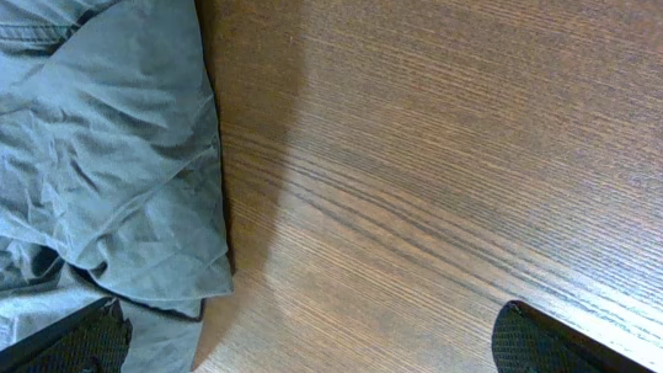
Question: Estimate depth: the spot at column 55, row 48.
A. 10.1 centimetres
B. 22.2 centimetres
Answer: B

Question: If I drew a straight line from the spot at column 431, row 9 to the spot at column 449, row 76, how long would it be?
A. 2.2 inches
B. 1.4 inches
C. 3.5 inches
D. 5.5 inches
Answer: B

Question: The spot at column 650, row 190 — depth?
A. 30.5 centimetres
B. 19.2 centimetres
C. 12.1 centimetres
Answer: B

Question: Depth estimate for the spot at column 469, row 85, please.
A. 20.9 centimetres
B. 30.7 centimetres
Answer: A

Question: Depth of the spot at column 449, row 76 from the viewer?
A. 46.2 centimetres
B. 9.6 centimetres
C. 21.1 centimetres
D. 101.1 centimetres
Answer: C

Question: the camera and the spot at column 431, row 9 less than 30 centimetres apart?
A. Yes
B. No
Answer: A

